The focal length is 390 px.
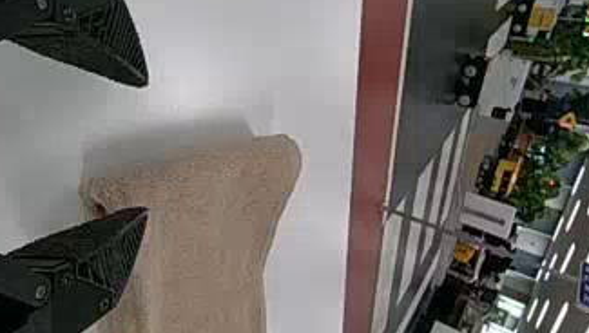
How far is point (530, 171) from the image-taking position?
10255mm

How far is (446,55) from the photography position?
4116 mm

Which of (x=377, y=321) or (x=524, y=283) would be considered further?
(x=524, y=283)

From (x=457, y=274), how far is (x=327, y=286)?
28.609 feet

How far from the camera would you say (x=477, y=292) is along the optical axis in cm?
993.6

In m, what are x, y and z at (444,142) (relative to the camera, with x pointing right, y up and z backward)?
(2.039, 0.336, -5.346)

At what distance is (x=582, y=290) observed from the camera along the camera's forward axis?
9.086 ft

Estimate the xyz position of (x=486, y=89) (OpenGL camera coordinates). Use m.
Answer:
(2.333, 0.940, -4.748)

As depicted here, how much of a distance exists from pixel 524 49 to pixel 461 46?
12.831 ft

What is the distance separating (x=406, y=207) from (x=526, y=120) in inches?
402.14

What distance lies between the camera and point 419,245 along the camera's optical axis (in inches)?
233.94

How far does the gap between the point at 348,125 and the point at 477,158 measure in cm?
863.0

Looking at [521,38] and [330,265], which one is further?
[521,38]

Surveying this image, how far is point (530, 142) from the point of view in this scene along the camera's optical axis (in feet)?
40.578

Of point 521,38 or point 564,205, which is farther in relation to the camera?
point 564,205

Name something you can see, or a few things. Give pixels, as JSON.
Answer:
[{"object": "towel", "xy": [203, 237]}]

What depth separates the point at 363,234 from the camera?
346.9 cm

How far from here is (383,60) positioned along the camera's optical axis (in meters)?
2.694
